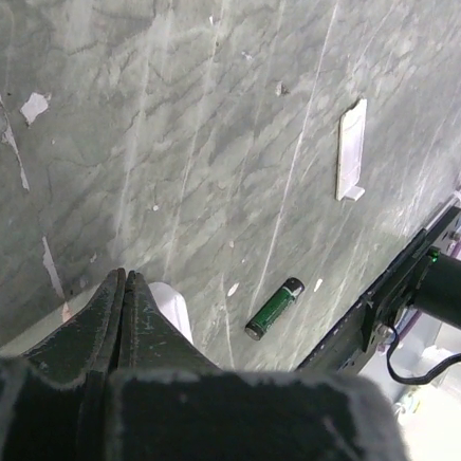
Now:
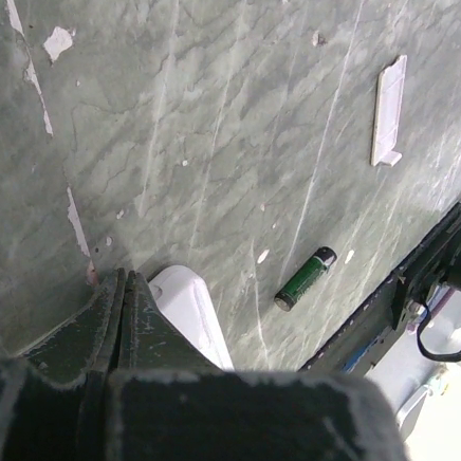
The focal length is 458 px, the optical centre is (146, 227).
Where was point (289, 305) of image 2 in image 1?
[259, 334]
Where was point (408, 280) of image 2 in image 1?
[376, 304]
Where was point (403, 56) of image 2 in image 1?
[363, 100]
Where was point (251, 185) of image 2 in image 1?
[220, 224]
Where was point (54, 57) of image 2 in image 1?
[30, 120]
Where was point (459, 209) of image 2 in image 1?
[424, 235]
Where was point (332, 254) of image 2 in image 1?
[300, 284]
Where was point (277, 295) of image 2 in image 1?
[247, 325]
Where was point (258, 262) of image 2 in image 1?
[228, 295]
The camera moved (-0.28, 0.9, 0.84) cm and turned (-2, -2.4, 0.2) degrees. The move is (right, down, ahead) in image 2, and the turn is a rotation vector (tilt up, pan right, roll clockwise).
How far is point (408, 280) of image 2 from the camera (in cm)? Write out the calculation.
In image 1: (376, 304)
Lens distortion: small
Corrected for the turn = (376, 304) rotated by (2, 2.4, -0.2) degrees = (399, 288)
Shift in x = 399 - 408 = -9 px, too small to triangulate
Depth: about 38.7 cm
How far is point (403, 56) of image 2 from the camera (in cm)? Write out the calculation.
In image 1: (363, 100)
Lens distortion: small
Corrected for the turn = (363, 100) rotated by (2, 2.4, -0.2) degrees = (389, 79)
Shift in y = 79 - 56 = 23 px
Pixels from centre = 79 - 227 = -148 px
Depth = (focal length * move down - pixels from centre * move ahead) / shift = (458 * 0.9 - (-148) * 0.84) / 23 = (412.2 - (-124.32)) / 23 = 536.52 / 23 = 23.3 cm
